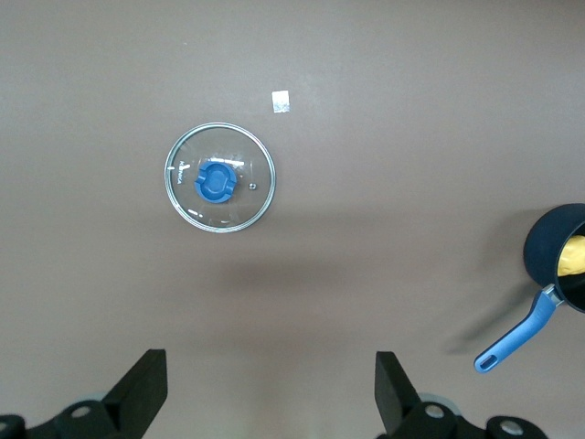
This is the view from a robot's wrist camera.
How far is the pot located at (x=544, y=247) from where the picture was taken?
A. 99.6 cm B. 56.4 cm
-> B. 56.4 cm
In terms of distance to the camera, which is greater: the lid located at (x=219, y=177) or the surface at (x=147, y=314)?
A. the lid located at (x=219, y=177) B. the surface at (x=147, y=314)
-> B. the surface at (x=147, y=314)
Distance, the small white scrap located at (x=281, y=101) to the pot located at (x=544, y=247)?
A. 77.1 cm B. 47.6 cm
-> B. 47.6 cm
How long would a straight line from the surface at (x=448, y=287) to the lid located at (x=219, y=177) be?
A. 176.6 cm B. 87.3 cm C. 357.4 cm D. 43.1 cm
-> D. 43.1 cm
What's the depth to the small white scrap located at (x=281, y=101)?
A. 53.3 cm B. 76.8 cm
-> A. 53.3 cm
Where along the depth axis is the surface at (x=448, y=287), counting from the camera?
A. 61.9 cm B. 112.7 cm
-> A. 61.9 cm
